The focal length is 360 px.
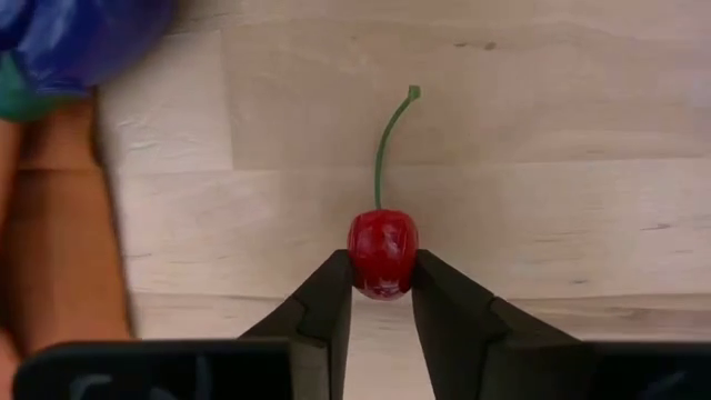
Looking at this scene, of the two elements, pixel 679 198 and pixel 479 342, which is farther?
pixel 679 198

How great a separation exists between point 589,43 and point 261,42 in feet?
0.333

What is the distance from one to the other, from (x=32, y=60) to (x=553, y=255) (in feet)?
0.541

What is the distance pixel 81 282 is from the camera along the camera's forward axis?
0.462 ft

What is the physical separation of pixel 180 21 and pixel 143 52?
0.018 meters

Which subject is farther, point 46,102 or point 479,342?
point 46,102

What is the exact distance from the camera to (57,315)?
14.0cm

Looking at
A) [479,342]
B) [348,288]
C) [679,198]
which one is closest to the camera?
[479,342]

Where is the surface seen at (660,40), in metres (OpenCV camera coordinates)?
(0.087, -0.046, 0.101)

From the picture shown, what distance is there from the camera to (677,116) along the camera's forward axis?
4.06 inches

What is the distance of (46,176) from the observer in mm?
132

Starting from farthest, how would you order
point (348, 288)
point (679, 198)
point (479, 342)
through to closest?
point (679, 198) > point (348, 288) > point (479, 342)

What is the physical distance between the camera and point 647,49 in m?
0.102

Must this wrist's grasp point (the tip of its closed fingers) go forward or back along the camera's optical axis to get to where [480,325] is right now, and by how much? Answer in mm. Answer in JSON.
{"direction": "back", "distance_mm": 45}

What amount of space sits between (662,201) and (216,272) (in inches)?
5.98

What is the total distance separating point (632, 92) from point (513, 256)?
0.059 metres

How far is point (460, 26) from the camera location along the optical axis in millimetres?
109

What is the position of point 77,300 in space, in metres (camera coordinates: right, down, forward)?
(-0.109, 0.038, 0.141)

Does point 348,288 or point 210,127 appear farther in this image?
point 210,127

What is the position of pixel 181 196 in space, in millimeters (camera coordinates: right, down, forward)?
(-64, -3, 135)

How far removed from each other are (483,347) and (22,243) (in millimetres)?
164

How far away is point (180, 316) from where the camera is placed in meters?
0.144

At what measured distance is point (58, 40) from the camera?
0.322 feet

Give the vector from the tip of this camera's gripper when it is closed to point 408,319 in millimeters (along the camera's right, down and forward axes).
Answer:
(9, 23, 18)

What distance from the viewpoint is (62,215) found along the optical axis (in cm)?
13.7

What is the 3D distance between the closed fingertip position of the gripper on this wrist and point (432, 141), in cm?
4.2

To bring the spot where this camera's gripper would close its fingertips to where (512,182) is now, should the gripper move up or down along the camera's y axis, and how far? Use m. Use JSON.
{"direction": "up", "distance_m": 0.025}
